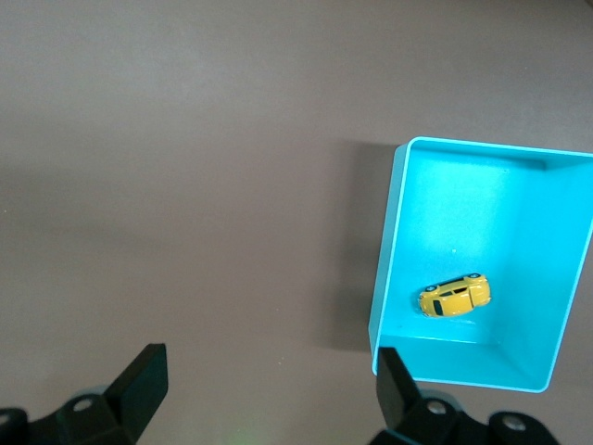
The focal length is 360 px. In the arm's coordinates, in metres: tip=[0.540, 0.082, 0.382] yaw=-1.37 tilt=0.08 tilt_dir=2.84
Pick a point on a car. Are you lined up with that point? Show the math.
Car: pixel (454, 297)
Where the gripper would land: (299, 215)
Offset right in the picture: about 0.230 m
Offset up in the picture: about -0.119 m
Picture right, in the arm's axes = (cos(yaw), sin(yaw)) = (cos(-1.37), sin(-1.37)) = (0.199, -0.980)
Picture up, in the arm's axes = (-sin(yaw), cos(yaw)) = (0.980, 0.199)
Move = offset right * picture right + offset up * picture up = 0.230 * (0.199, -0.980) + (-0.119) * (0.980, 0.199) = (-0.071, -0.249) m
Target = tip + move = (0.540, 0.082) + (-0.071, -0.249) = (0.469, -0.167) m
Length of the move = sqrt((-0.071)^2 + (-0.249)^2) = 0.259 m
Lined up (within 0.02 m)? 0.259 >= 0.02, so no
